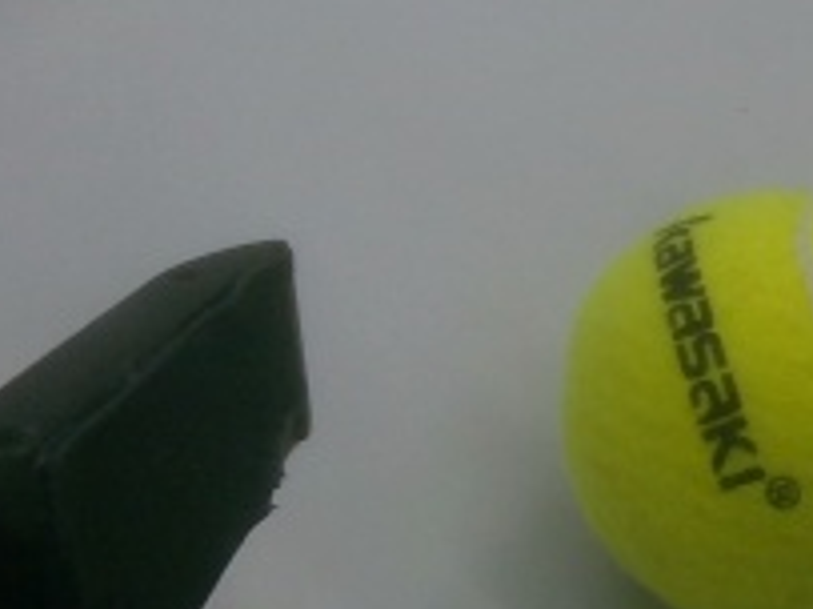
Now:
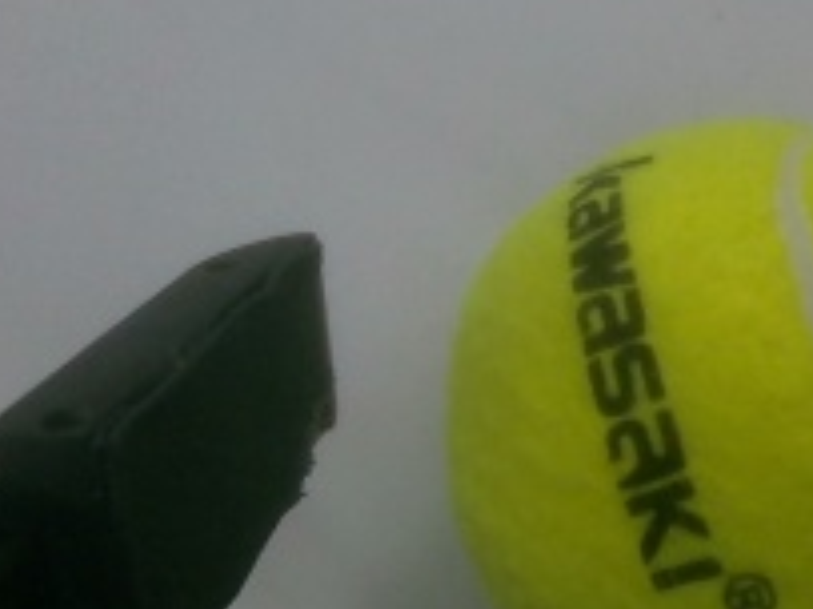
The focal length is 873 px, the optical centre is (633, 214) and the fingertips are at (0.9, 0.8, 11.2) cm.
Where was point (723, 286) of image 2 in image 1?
[763, 296]
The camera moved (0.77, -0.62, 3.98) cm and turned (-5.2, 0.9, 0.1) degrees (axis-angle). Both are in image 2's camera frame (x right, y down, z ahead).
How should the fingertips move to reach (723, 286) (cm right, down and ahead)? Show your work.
In image 1: (763, 296)
Lens distortion: small
Without the rotation = (763, 296) rotated by (5.2, -0.9, -0.1) degrees = (749, 216)
Disparity in y = 216 − 286 = -70 px
Pixels from centre = 216 − 214 = 2 px
Depth = (focal length × move down − pixels from centre × move ahead) / disparity = (873 × (-0.62) − 2 × 3.98) / (-70) = (-541.26 − 7.96) / (-70) = -549.22 / (-70) = 7.8 cm
Right of the camera = (x − centre x) × depth / focal length = (723 − 633) × 7.8 / 873 = 0.8 cm
Down from the camera = (y − centre y) × depth / focal length = (286 − 214) × 7.8 / 873 = 0.6 cm
From the fingertips = (right, down, depth) − fingertips = (0.8, 0.6, 7.8) − (0.9, 0.8, 11.2) = (-0.1, -0.2, -3.4) cm
Is that point where the fingertips would close? maybe
